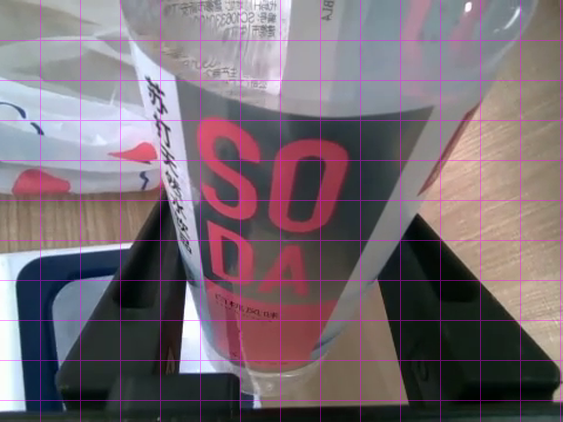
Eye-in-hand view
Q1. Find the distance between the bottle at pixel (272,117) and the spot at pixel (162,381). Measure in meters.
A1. Approximately 0.044 m

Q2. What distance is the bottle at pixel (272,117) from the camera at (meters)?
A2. Approximately 0.050 m

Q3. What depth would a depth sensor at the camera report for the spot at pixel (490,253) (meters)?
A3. Approximately 0.403 m

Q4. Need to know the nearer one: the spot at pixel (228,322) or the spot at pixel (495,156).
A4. The spot at pixel (228,322)

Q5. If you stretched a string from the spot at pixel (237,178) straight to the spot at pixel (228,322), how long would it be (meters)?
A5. Approximately 0.054 m

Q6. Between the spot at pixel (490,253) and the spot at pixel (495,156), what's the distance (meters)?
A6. Approximately 0.096 m

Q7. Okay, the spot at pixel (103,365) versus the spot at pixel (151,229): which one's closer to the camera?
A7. The spot at pixel (103,365)

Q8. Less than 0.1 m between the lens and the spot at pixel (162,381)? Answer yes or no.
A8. Yes

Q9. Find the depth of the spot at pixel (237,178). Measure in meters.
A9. Approximately 0.059 m

